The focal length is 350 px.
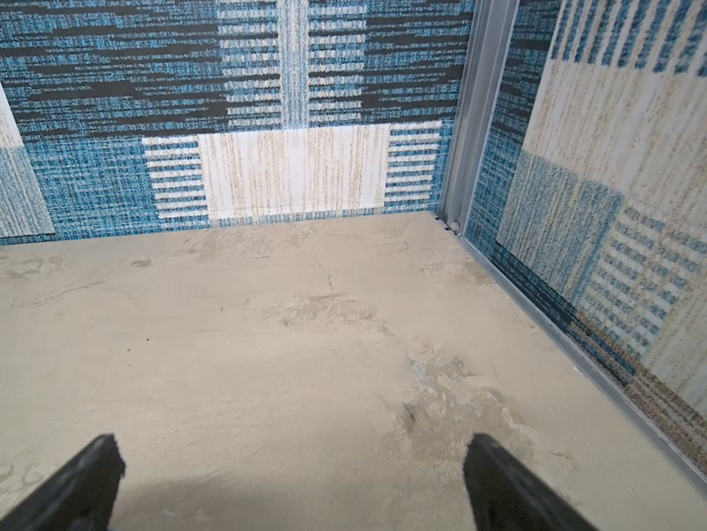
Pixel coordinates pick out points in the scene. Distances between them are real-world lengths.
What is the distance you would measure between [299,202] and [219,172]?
0.118m

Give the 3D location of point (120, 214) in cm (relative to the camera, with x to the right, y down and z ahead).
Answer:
(-32.2, -6.6, 44.1)

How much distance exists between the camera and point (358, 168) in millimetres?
504

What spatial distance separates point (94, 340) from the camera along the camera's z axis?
0.898 ft

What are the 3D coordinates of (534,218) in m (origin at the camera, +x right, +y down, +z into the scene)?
(0.192, -0.049, 0.430)

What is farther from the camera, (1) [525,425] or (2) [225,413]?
(1) [525,425]

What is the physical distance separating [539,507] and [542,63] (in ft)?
1.399

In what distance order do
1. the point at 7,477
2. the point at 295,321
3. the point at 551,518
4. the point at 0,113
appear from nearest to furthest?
1. the point at 551,518
2. the point at 7,477
3. the point at 295,321
4. the point at 0,113

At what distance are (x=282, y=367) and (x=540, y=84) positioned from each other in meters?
0.374

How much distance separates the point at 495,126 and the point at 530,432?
349 millimetres

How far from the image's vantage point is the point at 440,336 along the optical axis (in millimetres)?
322

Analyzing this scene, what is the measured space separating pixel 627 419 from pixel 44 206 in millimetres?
625

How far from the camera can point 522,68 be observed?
1.394 ft

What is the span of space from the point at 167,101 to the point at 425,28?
1.055ft

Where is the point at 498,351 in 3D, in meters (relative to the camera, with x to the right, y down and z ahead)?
(0.113, 0.065, 0.313)

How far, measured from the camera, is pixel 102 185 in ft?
1.371

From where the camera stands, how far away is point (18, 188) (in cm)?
39.0

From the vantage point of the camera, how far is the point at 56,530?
0.063 m

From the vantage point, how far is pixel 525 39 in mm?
417

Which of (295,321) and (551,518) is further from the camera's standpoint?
(295,321)

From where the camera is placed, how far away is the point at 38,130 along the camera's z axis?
0.369 metres

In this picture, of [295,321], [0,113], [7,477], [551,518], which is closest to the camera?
[551,518]

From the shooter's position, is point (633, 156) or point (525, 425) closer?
point (525, 425)
